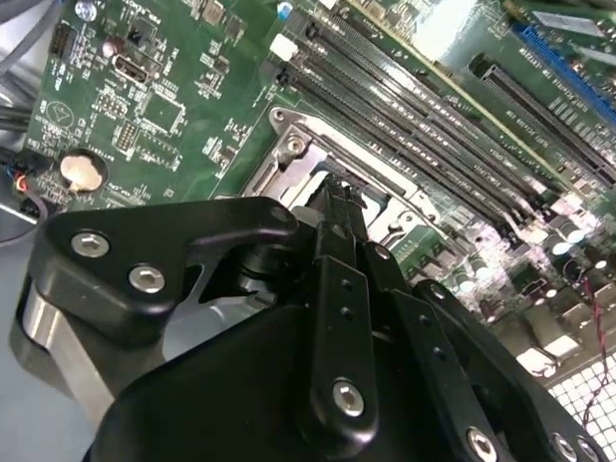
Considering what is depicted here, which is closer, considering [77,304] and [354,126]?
[77,304]

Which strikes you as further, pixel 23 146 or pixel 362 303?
pixel 23 146

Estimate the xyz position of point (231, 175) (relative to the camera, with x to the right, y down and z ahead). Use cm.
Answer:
(-3.8, -2.8, 19.7)

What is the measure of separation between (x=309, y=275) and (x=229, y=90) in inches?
4.35

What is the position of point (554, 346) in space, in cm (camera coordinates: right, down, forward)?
(13.9, 6.5, 22.1)

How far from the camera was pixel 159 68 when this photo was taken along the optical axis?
0.169 metres

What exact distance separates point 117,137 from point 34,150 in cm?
4.4

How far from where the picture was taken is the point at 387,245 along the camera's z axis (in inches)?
8.35

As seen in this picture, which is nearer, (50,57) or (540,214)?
(50,57)

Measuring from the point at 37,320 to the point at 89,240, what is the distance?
1.8 cm

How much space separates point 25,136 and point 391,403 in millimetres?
206

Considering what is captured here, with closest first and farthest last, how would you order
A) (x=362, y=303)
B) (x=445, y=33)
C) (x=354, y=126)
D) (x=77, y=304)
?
(x=77, y=304) → (x=362, y=303) → (x=445, y=33) → (x=354, y=126)

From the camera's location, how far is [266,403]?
6.4 centimetres

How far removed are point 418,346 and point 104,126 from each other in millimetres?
173

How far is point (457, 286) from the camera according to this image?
23.2cm

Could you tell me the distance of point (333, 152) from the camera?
183 mm

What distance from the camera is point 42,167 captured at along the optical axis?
190 millimetres

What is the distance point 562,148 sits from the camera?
0.174 meters

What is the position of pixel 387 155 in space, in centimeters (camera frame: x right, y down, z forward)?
(3.7, -3.6, 18.7)

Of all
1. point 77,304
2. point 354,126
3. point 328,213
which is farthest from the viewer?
point 354,126

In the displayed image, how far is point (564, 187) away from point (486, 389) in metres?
0.139

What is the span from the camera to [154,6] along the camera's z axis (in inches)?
6.11

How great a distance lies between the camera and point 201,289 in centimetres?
9.6
